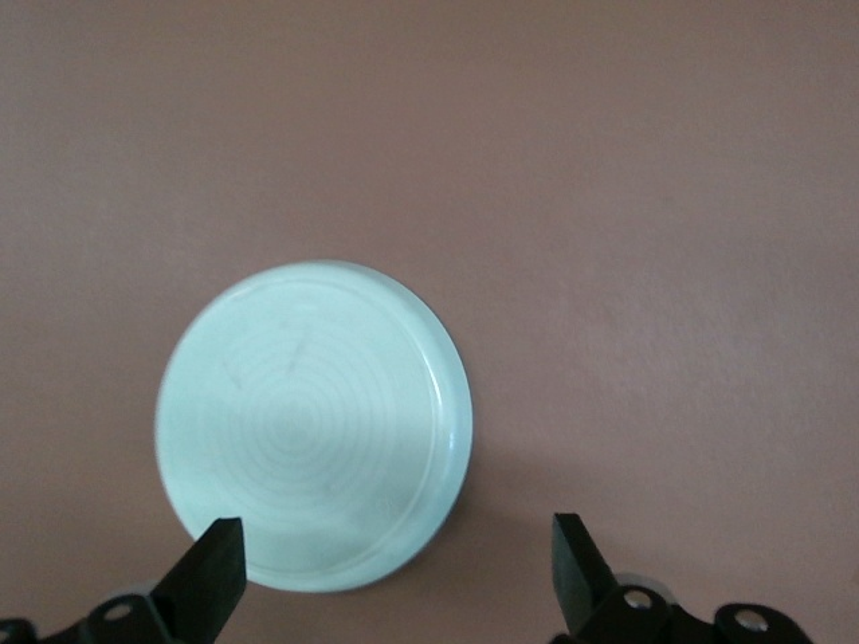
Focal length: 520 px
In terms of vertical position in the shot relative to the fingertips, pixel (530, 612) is further down.
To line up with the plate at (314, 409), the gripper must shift left.
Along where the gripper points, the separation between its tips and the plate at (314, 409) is 10.8 cm.
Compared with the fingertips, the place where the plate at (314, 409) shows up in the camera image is higher.
